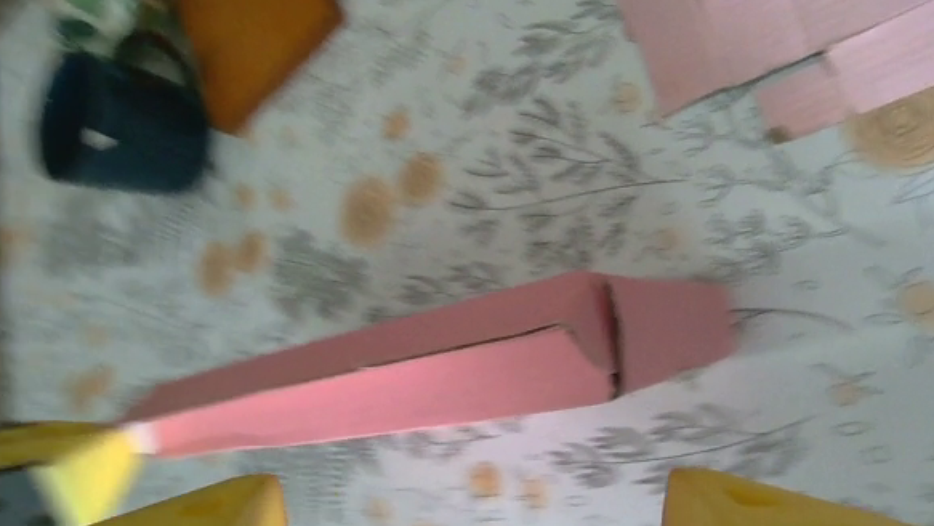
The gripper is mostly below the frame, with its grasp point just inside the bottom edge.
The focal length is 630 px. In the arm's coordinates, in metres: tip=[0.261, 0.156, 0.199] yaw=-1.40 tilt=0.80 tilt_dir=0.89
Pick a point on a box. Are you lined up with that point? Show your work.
Box: pixel (575, 339)
Where the gripper would land if it went straight down: (737, 402)
Gap right in the picture ≈ -0.004 m
Gap up in the picture ≈ 0.025 m
Picture right, in the arm's axes = (cos(yaw), sin(yaw)) = (cos(-1.40), sin(-1.40)) = (0.170, -0.985)
Picture up, in the arm's axes = (-sin(yaw), cos(yaw)) = (0.985, 0.170)
Move = gap right × picture right + gap up × picture up = -0.004 × (0.170, -0.985) + 0.025 × (0.985, 0.170) = (0.024, 0.008) m
Target = tip + move = (0.261, 0.156) + (0.024, 0.008) = (0.285, 0.164) m
Distance to move = √(0.024² + 0.008²) = 0.025 m
Lined up (within 0.02 m)? 0.025 ≥ 0.02, so no
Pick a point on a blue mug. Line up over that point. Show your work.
Blue mug: pixel (127, 129)
Where the gripper would land if it went straight down: (737, 402)
Gap right in the picture ≈ -0.336 m
Gap up in the picture ≈ 0.164 m
Picture right, in the arm's axes = (cos(yaw), sin(yaw)) = (cos(-1.40), sin(-1.40)) = (0.170, -0.985)
Picture up, in the arm's axes = (-sin(yaw), cos(yaw)) = (0.985, 0.170)
Move = gap right × picture right + gap up × picture up = -0.336 × (0.170, -0.985) + 0.164 × (0.985, 0.170) = (0.104, 0.359) m
Target = tip + move = (0.261, 0.156) + (0.104, 0.359) = (0.365, 0.515) m
Distance to move = √(0.104² + 0.359²) = 0.374 m
Lined up before the move (within 0.02 m)? 0.374 ≥ 0.02, so no
